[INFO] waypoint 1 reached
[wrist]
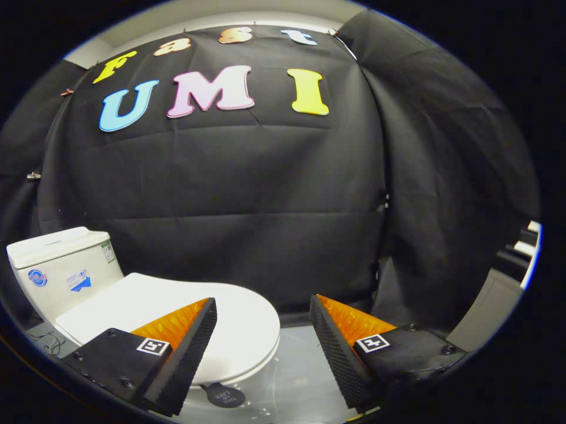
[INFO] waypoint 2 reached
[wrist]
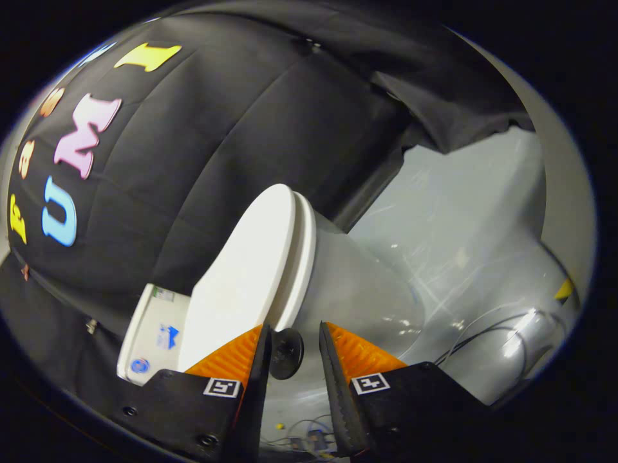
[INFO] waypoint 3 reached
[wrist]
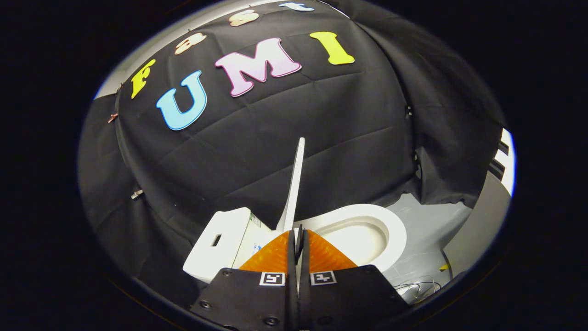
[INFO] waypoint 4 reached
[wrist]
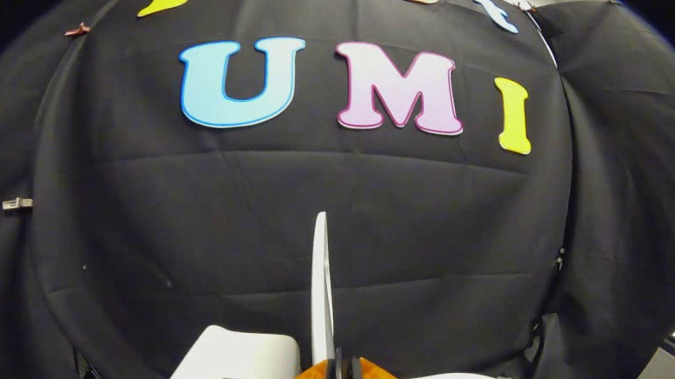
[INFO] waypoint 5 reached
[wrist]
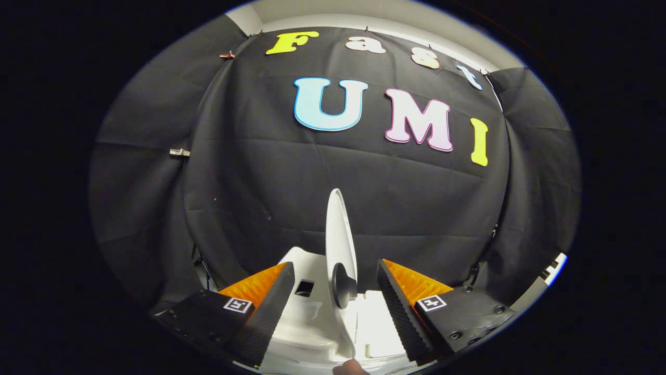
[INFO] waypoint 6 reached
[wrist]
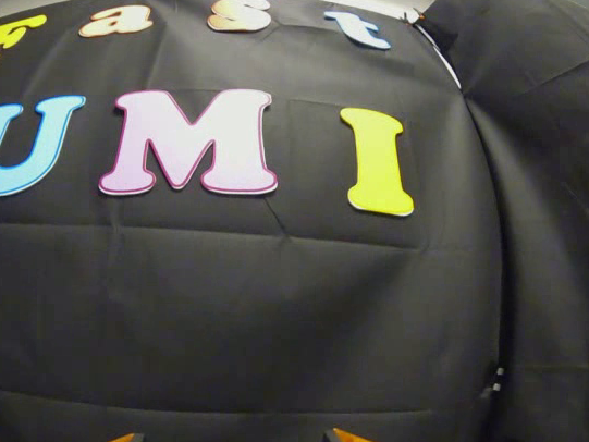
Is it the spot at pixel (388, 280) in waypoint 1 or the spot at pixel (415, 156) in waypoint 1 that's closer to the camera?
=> spot at pixel (415, 156) in waypoint 1
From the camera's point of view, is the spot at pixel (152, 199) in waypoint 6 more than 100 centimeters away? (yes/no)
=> No
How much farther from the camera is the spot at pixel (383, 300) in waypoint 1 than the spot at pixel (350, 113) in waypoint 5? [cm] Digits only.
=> 10.9
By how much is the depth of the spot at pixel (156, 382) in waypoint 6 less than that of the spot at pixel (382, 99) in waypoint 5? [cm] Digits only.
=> 12.1
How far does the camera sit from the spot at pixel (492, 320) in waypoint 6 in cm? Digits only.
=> 72.5
